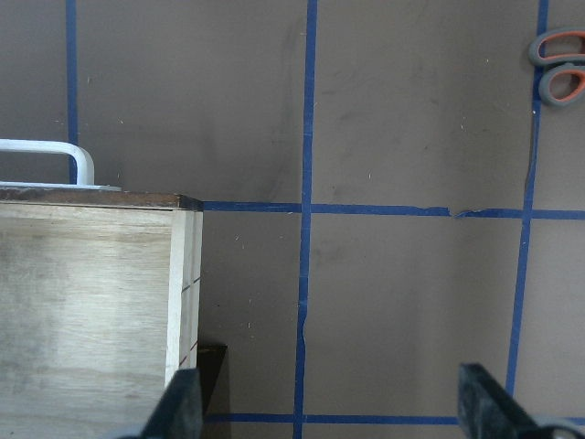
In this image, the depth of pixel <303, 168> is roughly 44.5 centimeters.
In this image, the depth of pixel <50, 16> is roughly 42.2 centimeters.
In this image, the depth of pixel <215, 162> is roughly 44.3 centimeters.
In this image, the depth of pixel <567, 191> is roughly 45.3 centimeters.
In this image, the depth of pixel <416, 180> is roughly 44.9 centimeters.
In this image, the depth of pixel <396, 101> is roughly 43.8 centimeters.
